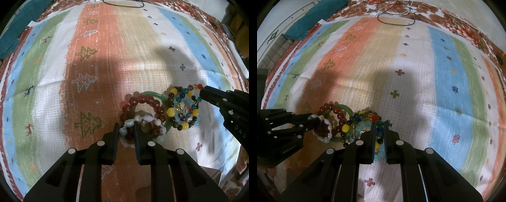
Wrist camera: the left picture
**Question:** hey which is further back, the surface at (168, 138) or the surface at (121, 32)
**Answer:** the surface at (121, 32)

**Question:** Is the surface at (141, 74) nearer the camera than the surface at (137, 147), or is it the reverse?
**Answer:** the surface at (137, 147)

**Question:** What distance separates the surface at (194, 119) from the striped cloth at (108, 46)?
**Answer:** 21 cm

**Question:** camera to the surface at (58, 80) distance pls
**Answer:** 13 cm

